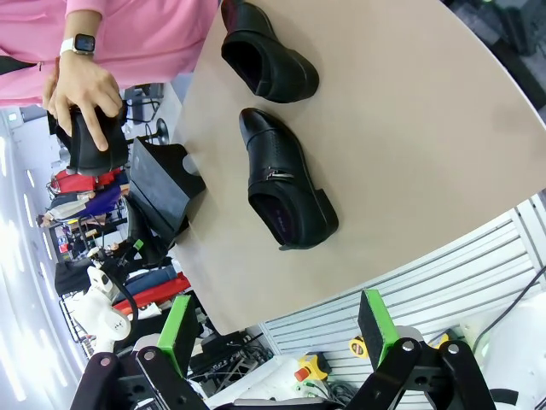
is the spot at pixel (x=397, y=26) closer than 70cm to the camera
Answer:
yep
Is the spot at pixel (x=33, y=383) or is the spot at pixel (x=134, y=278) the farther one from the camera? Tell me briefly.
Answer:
The spot at pixel (x=33, y=383) lies farther out.
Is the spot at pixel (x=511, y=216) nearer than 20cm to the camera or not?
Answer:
nope
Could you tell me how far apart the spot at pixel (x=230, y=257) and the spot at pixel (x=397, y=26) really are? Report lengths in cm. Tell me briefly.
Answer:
About 69.0cm.
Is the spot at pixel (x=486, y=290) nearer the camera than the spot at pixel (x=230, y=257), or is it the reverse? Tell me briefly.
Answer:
The spot at pixel (x=486, y=290), by the look of it.
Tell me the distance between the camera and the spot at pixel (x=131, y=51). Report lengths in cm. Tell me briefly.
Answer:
Close to 56.7cm.
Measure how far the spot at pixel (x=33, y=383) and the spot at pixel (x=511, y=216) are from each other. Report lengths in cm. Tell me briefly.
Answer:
My estimate is 470.8cm.
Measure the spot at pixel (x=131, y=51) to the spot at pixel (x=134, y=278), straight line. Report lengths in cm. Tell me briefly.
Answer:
The distance is about 167.7cm.
